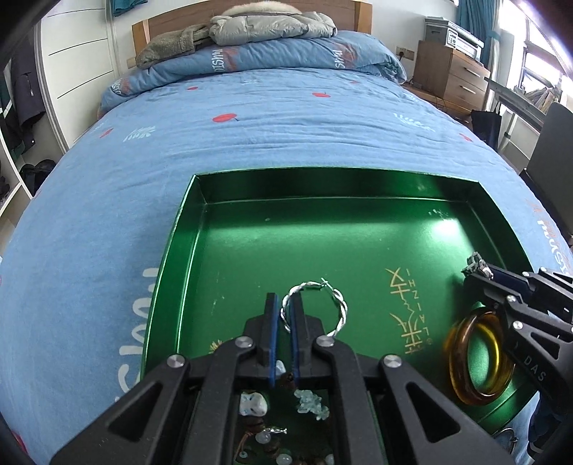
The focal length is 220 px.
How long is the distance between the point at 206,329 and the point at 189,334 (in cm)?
1.2

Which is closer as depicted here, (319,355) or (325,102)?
(319,355)

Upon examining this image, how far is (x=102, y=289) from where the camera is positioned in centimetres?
13.2

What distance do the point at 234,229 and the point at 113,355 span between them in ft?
0.447

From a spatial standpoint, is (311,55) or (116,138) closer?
(116,138)

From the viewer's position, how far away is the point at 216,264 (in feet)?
0.488

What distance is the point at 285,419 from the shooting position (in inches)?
3.41

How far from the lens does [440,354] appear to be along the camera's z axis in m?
0.102

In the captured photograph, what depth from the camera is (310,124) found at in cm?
30.2

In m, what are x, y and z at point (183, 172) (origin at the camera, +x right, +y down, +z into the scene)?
(-0.112, -0.077, 0.221)

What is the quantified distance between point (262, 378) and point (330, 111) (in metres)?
0.415

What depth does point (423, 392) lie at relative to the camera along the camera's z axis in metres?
0.045

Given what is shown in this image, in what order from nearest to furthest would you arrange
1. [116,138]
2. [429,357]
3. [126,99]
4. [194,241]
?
[429,357]
[194,241]
[116,138]
[126,99]

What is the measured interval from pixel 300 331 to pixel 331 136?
0.891 ft

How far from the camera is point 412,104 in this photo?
480mm

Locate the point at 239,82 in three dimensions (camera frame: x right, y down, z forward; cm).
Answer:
(-13.7, -49.4, 54.4)

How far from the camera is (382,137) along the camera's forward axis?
290mm
